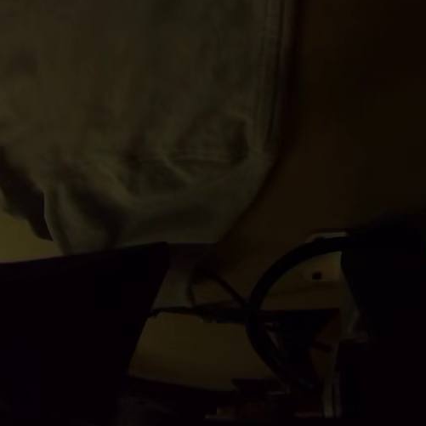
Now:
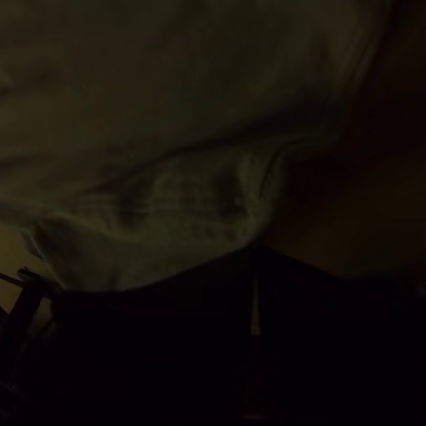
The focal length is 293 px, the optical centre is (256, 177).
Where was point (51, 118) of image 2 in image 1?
[32, 92]
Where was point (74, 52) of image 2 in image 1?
[41, 25]
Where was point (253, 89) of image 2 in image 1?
[192, 11]
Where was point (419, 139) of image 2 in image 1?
[386, 29]
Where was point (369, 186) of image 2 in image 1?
[345, 96]
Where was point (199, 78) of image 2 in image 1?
[142, 15]
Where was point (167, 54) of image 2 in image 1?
[112, 2]
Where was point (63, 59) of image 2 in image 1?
[34, 33]
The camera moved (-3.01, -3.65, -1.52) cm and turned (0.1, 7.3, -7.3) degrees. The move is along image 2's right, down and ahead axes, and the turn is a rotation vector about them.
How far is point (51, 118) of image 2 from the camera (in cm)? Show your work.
Match in image 1: (32, 92)
Lens distortion: too large to triangulate
Estimated depth ≈ 13.0 cm
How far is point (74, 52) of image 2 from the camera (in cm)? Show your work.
Match in image 1: (41, 25)
Lens distortion: too large to triangulate
Estimated depth ≈ 10.8 cm
